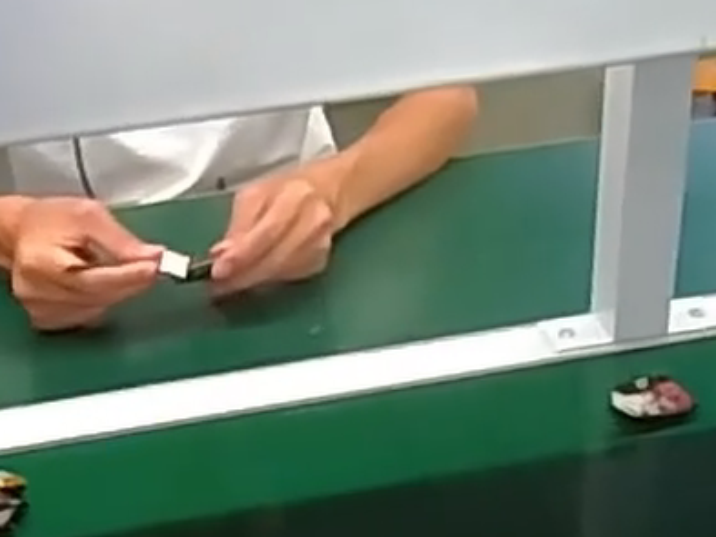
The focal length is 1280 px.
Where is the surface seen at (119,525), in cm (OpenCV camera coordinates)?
(-21.3, 23.0, 113.0)

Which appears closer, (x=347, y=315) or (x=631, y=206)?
(x=631, y=206)

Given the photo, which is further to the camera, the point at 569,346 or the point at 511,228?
the point at 511,228

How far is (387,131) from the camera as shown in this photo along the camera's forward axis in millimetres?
1033

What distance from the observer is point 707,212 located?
4.853 ft

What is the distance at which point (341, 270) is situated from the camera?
3.714 ft

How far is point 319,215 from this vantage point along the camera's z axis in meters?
0.895

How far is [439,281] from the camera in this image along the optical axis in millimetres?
1137

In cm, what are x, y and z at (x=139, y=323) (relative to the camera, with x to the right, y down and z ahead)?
(-15.9, 4.0, 92.0)

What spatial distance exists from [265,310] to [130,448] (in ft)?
0.818

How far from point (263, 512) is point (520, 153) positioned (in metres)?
0.383

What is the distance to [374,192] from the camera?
1030 millimetres

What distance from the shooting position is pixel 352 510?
112.6cm

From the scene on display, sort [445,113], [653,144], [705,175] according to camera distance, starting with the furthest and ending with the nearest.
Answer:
[705,175] > [445,113] > [653,144]

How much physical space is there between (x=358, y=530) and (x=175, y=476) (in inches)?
6.56

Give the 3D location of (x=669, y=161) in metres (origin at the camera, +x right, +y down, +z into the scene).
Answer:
(0.190, -0.066, 0.804)

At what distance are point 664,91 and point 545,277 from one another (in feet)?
1.147

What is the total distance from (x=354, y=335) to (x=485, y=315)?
0.386 feet

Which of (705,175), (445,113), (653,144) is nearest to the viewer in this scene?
(653,144)

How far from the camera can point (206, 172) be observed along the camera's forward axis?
1.129 m

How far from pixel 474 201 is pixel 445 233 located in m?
0.039

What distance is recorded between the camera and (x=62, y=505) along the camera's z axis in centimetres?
113.0

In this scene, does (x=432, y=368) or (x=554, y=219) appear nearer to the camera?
(x=432, y=368)
